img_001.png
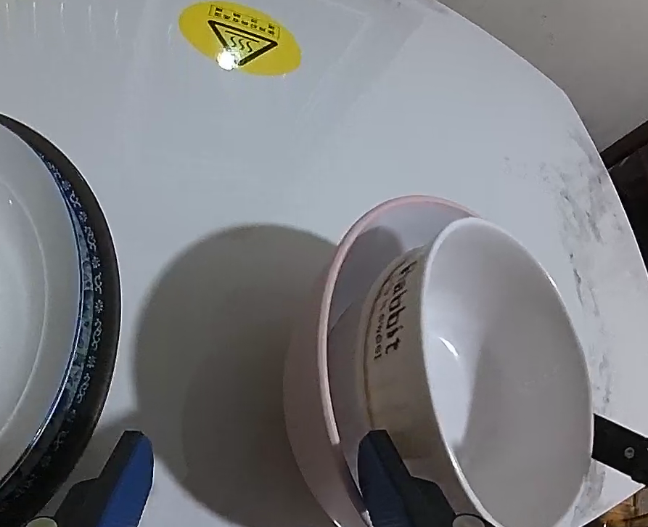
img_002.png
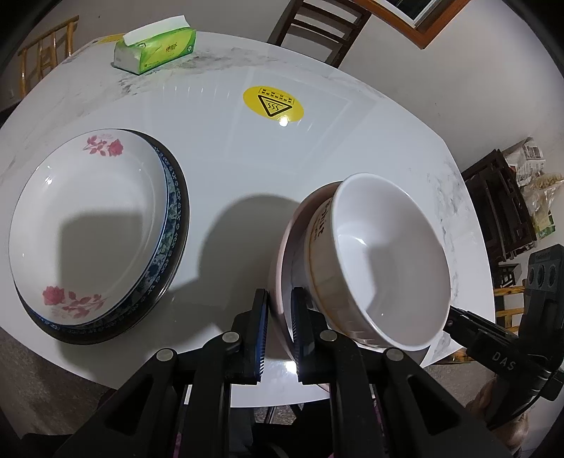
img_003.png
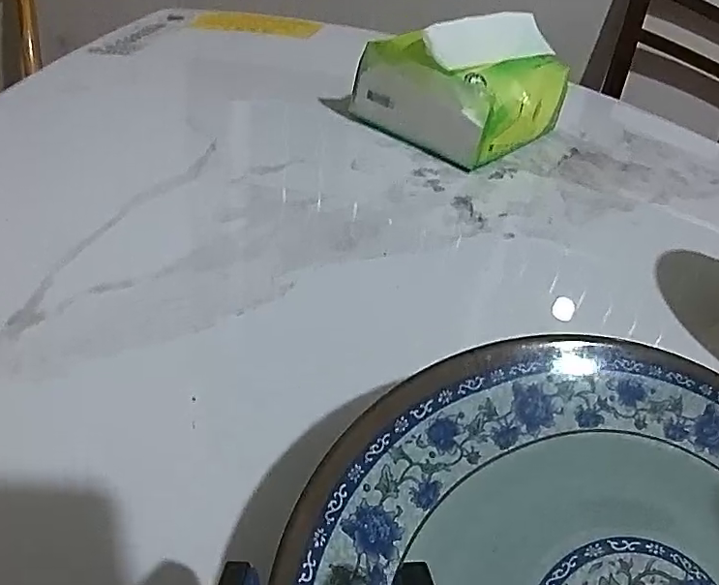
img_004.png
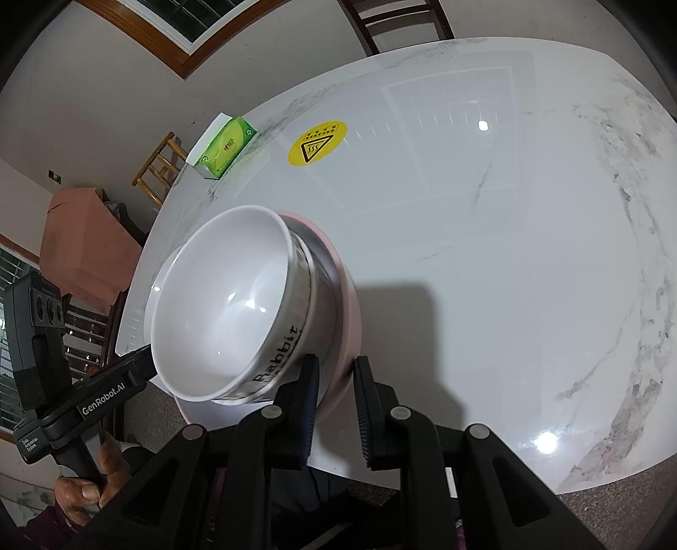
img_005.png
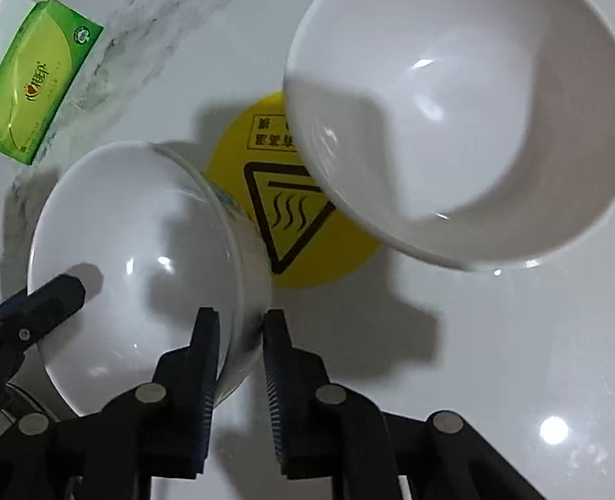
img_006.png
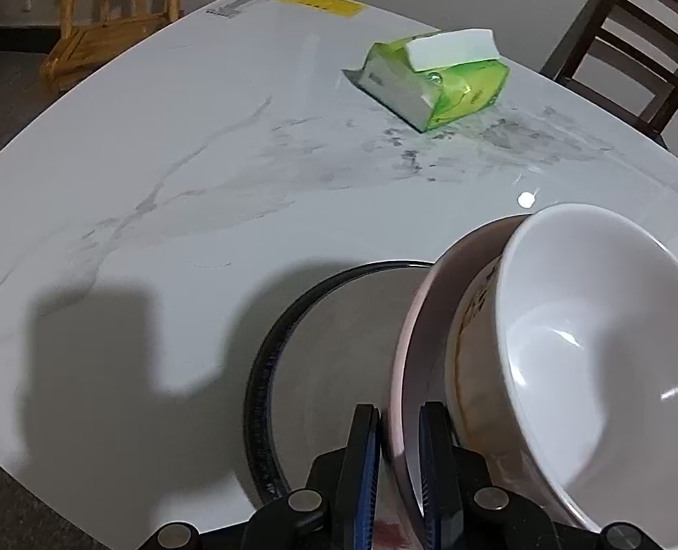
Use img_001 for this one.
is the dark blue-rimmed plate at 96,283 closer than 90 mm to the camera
No

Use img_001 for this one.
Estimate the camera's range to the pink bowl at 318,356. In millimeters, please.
Approximately 121 mm

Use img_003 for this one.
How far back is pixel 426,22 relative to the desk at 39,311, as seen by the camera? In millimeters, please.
Approximately 851 mm

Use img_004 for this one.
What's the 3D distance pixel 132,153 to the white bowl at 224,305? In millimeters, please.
Approximately 1991 mm

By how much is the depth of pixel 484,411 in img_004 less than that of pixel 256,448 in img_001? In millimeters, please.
46 mm

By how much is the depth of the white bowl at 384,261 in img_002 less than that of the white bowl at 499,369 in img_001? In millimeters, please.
28 mm

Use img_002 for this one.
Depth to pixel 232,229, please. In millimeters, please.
Approximately 195 mm

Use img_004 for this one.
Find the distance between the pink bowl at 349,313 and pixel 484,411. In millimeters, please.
Approximately 113 mm

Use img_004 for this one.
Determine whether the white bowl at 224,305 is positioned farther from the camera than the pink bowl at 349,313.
Yes

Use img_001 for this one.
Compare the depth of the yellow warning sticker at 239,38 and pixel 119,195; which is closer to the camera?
Pixel 119,195

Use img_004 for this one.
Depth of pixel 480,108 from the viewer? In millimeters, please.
Approximately 212 mm

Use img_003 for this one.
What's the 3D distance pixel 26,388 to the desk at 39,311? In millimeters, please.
Approximately 43 mm

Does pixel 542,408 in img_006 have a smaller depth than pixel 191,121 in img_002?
Yes

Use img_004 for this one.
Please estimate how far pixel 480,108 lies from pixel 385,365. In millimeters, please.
Approximately 303 mm

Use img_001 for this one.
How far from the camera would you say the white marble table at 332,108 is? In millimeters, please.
Approximately 317 mm

